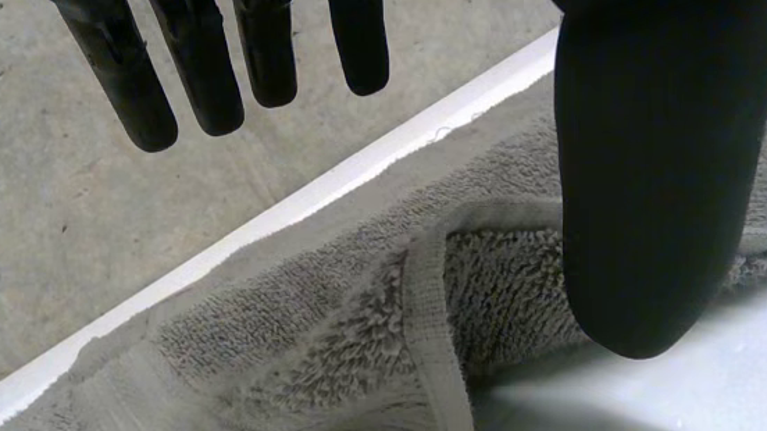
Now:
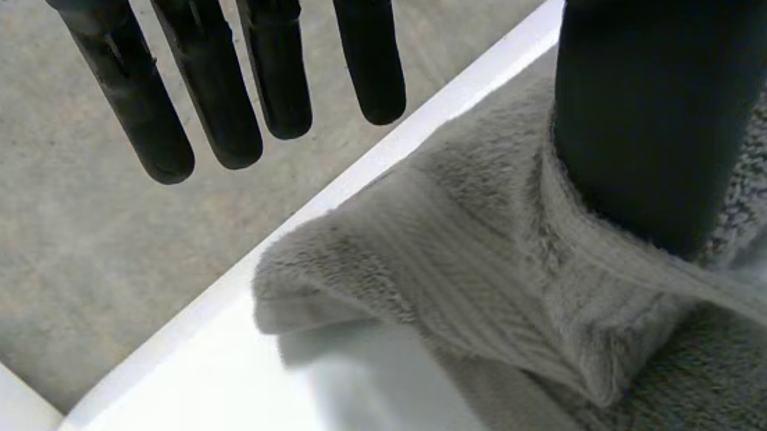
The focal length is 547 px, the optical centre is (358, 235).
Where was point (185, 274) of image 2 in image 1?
out of view
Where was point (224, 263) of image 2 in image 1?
[12, 363]
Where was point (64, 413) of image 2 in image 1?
out of view
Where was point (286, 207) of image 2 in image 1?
[95, 307]
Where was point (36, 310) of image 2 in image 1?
out of view
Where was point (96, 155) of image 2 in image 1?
out of view
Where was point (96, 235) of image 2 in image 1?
out of view
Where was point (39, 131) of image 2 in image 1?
out of view
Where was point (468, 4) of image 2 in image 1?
[302, 136]
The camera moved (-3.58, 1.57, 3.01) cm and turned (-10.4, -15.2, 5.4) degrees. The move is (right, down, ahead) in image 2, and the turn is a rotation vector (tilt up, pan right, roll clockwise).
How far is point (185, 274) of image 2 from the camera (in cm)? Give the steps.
Same point in image 1: out of view, so can't triangulate
Depth by eye ~ 60.7 cm
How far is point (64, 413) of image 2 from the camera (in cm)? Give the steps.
Same point in image 1: out of view, so can't triangulate
Depth by eye ~ 60.5 cm
